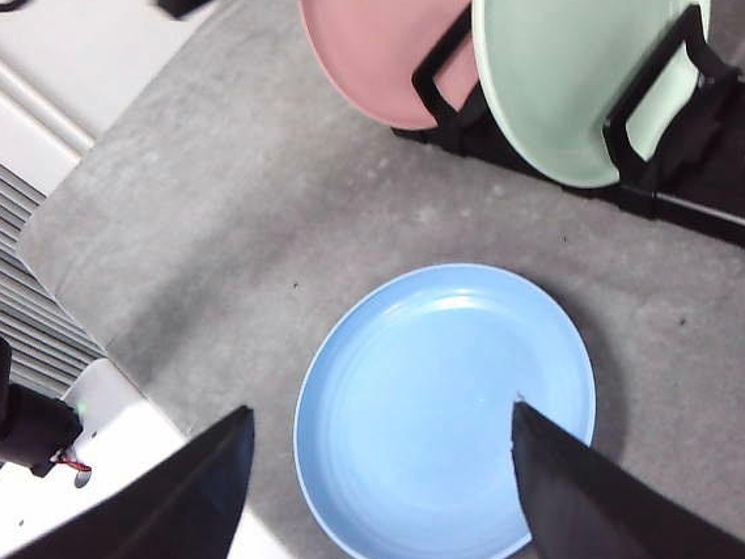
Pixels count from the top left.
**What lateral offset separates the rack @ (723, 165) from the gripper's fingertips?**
The side-to-side move that centers the gripper on the rack @ (723, 165) is 0.220 m right.

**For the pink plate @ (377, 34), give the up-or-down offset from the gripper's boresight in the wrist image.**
The gripper's vertical error to the pink plate @ (377, 34), expressed in its own frame, is 0.086 m up.

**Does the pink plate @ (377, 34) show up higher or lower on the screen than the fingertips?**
The pink plate @ (377, 34) is higher in the picture.

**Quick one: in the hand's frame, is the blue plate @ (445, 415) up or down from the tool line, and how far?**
In gripper coordinates, the vertical correction needed to align with the blue plate @ (445, 415) is 0.146 m down.

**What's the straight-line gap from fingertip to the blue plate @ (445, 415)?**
The gap between the jaw tips and the blue plate @ (445, 415) is about 0.268 m.

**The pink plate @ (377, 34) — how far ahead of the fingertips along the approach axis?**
The remaining forward travel before the fingers are even with the pink plate @ (377, 34) is 0.418 m.

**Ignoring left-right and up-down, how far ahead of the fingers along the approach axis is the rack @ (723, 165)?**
The forward distance from the fingertips along the approach axis to the rack @ (723, 165) is 0.278 m.

